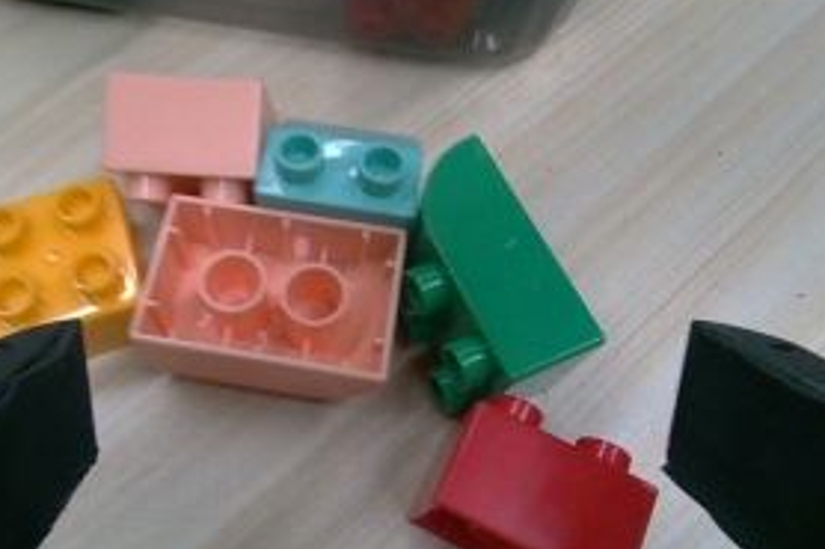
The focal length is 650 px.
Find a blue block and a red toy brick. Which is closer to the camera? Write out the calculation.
Blue block: at (342, 173), depth ~ 12.7 cm
Red toy brick: at (538, 500), depth ~ 10.2 cm
Compare the depths: 10.2 < 12.7
Closer: red toy brick
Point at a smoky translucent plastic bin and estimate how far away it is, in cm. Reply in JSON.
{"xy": [458, 10], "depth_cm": 15.4}
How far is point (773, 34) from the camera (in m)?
0.181
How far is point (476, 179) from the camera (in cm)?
12.4
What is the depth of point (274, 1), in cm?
16.3
